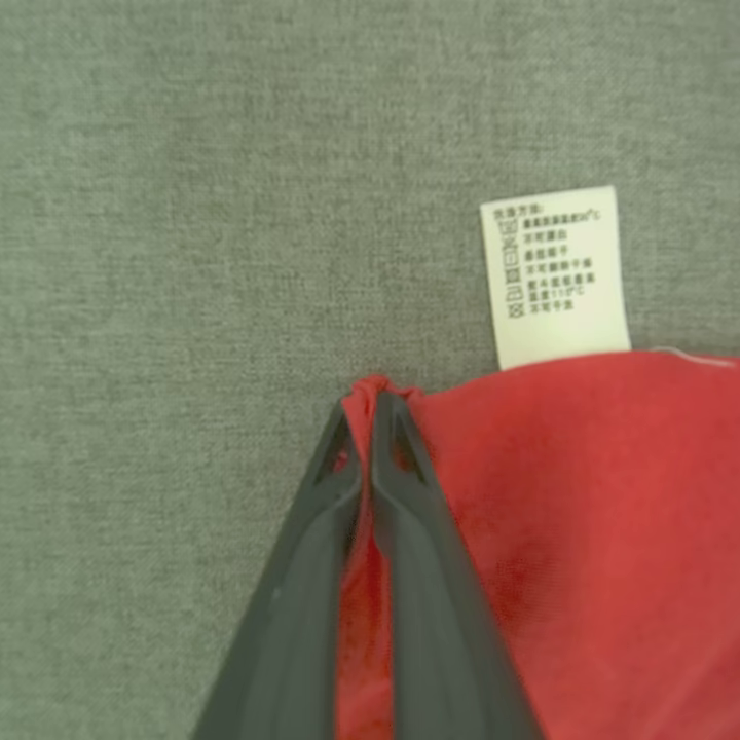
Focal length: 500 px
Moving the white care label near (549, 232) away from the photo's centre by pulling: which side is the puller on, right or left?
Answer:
Right.
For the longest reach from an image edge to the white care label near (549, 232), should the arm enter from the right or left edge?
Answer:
Left.
